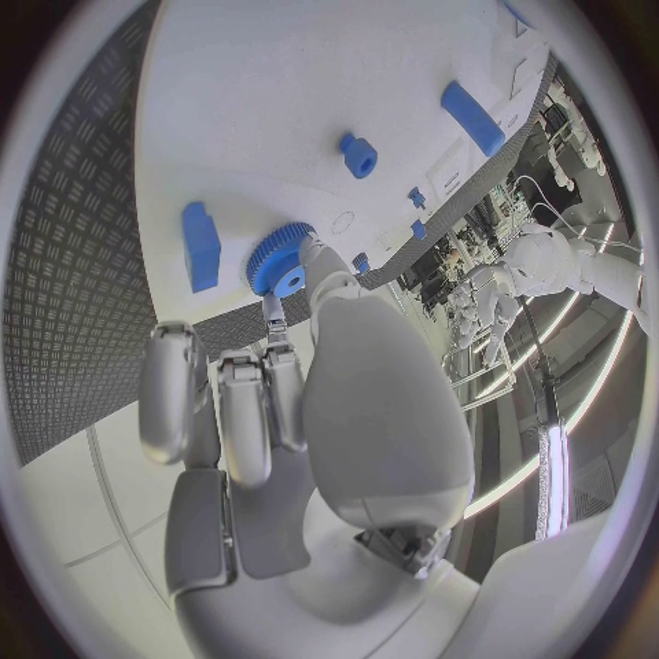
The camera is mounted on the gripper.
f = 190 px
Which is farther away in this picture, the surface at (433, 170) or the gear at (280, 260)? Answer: The more distant is the surface at (433, 170).
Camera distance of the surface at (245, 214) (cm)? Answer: The depth is 9 centimeters.
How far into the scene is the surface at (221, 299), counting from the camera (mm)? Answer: The depth is 137 millimeters.
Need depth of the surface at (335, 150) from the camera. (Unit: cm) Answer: I'd say 8 centimeters.
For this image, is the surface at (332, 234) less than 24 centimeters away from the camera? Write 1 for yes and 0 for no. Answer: 1
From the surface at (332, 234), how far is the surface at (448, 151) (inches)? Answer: About 6 inches, straight-line.
